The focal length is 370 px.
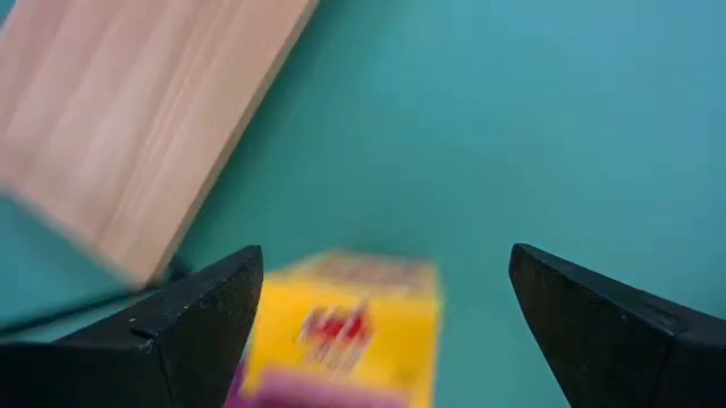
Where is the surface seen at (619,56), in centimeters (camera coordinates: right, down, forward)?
(16.5, -9.5, 23.3)

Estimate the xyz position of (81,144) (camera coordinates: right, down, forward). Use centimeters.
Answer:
(-19.2, -4.1, 24.9)

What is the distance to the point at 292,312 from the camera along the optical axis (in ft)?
0.432

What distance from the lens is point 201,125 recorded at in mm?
233

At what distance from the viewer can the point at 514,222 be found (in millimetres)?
241

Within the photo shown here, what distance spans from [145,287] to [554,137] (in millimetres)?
284

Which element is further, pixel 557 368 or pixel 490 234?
pixel 490 234

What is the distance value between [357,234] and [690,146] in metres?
0.216

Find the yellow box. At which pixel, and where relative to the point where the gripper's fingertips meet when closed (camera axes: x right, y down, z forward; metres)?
[339,329], offset (-0.018, 0.025, 0.019)

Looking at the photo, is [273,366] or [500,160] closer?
[273,366]

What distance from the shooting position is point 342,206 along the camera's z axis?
0.855 feet

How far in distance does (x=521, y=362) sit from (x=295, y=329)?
0.176 meters

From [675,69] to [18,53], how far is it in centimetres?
44.7

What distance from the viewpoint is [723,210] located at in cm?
22.0

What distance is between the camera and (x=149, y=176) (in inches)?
9.35

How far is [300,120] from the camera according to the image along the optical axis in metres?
0.268

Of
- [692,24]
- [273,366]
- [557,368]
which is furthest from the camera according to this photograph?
[692,24]

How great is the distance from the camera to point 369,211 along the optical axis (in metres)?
0.257
